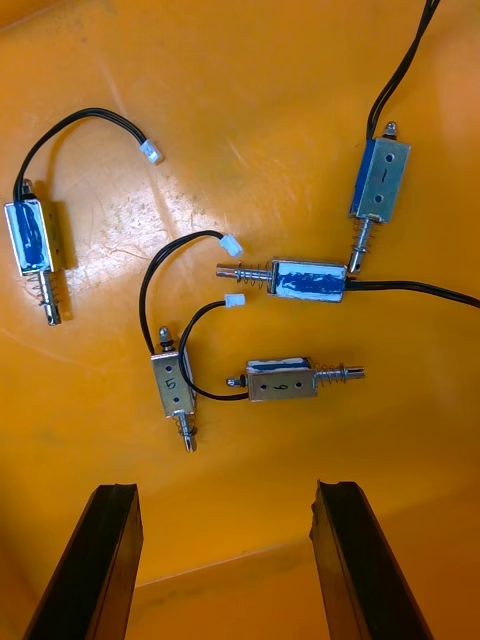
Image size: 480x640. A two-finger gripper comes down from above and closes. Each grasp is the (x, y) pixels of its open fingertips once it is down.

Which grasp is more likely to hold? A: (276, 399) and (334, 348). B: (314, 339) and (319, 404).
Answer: B

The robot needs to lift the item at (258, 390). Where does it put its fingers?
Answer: [[304, 337], [305, 410]]

